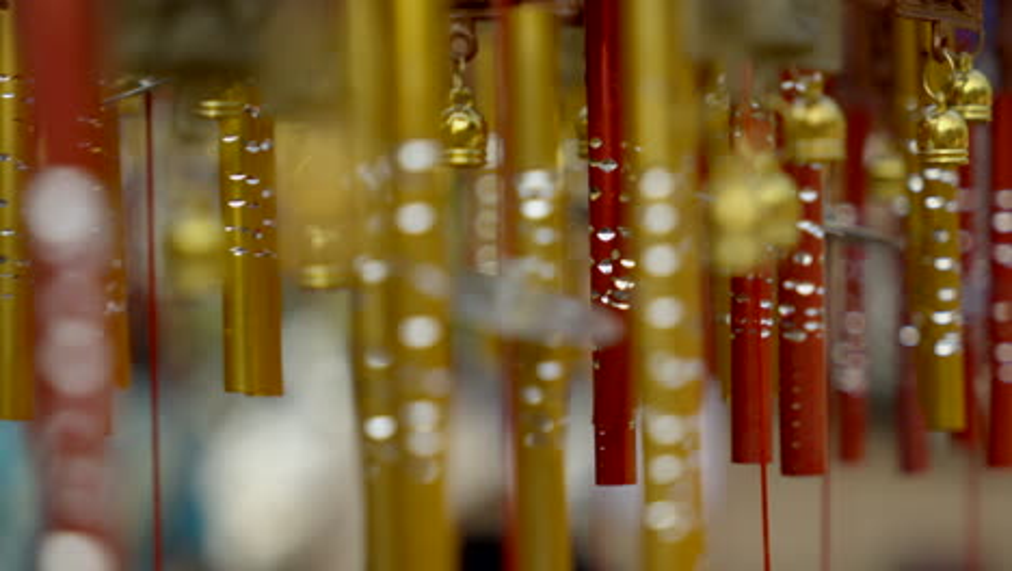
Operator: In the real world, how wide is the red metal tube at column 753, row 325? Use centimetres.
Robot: 1.3 centimeters
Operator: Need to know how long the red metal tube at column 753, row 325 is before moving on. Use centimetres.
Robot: 11.4 centimeters
